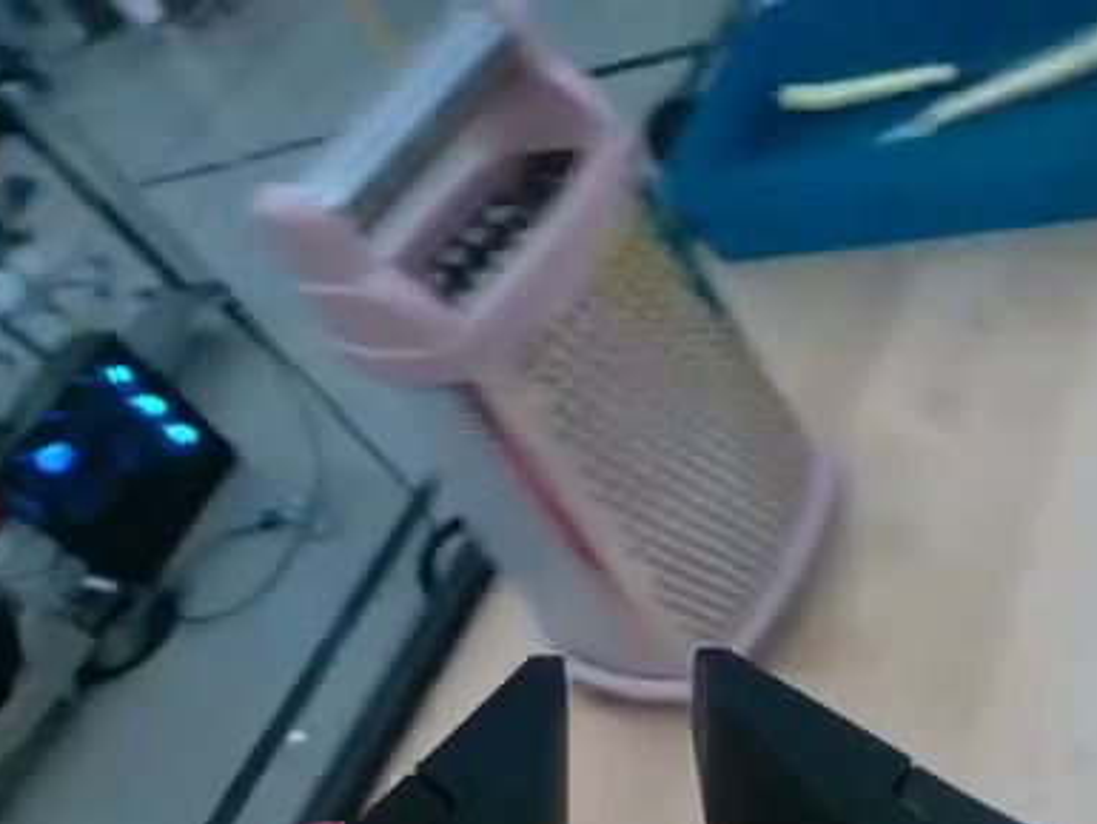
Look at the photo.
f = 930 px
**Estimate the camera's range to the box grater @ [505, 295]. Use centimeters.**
27.5 centimeters.

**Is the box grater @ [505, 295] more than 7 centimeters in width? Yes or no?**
Yes.

